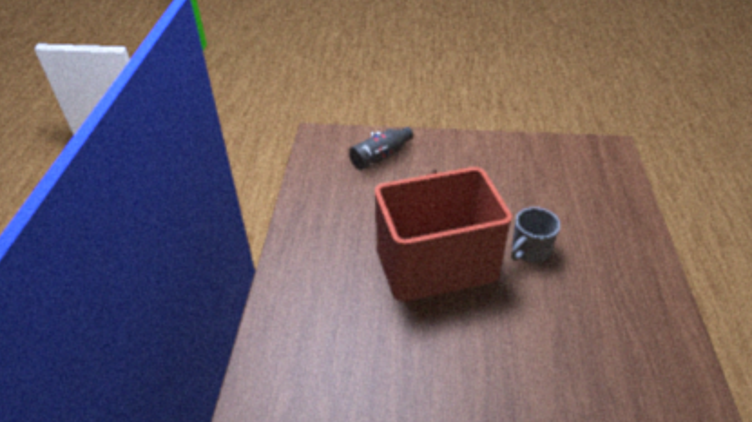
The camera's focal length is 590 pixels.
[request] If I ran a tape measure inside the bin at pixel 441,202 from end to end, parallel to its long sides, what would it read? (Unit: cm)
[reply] 19
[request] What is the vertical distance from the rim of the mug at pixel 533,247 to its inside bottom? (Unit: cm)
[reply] 6
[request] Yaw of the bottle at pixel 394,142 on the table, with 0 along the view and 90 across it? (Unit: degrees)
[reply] 52
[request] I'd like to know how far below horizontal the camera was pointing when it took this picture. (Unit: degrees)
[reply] 43
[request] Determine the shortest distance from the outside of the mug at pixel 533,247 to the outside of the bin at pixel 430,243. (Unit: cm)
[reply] 2
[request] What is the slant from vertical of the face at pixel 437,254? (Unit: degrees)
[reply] 0
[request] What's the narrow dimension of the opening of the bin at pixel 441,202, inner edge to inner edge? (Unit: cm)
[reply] 13
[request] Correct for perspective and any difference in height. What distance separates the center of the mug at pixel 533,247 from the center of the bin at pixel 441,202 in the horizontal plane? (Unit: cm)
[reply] 18
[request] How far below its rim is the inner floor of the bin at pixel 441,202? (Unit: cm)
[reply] 14
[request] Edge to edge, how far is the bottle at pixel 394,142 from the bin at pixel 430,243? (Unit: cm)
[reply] 20
